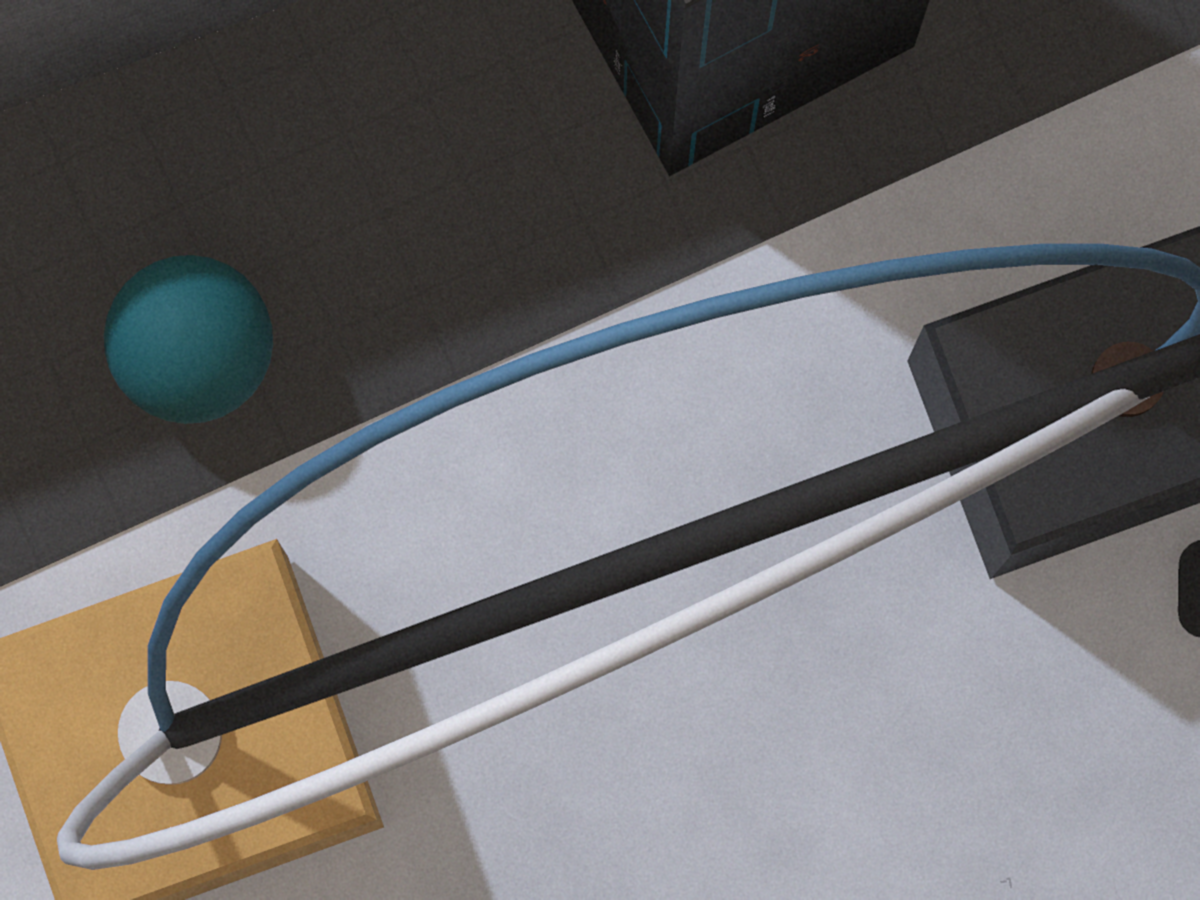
How wide should I open the fingers to get around the ball? -> 0.042 m.
